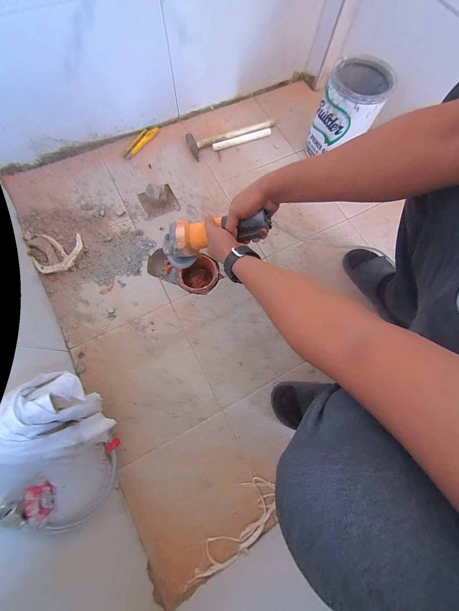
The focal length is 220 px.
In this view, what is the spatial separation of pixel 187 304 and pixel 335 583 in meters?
0.521

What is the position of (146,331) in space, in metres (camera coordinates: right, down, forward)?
(-0.214, 0.067, 0.566)

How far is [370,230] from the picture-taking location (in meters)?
0.689

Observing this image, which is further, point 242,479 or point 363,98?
point 363,98

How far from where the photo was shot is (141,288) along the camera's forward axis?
1.978ft

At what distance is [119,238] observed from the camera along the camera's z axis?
64.4 cm

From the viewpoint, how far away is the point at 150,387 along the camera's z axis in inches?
20.80

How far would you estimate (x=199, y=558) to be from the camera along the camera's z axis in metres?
0.442

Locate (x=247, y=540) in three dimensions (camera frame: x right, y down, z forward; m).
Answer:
(0.038, 0.482, 0.452)

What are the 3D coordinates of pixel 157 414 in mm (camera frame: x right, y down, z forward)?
(-167, 254, 512)

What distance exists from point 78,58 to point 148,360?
84.2cm

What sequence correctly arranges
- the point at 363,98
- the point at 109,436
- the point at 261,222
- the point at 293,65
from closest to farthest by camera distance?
the point at 261,222, the point at 109,436, the point at 363,98, the point at 293,65

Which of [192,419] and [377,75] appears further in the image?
[377,75]

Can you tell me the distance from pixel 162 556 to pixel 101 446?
9.59 inches

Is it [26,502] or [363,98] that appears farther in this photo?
[363,98]

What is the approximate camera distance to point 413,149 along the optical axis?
272 mm

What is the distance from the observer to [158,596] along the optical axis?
418 mm

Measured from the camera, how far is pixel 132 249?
0.633 m

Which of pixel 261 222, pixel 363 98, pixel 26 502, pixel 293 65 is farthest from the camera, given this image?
pixel 293 65

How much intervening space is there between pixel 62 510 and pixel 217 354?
0.365 meters

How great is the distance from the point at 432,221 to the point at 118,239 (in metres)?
0.714

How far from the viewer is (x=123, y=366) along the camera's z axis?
0.536 meters

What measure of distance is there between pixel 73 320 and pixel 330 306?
61.3 centimetres
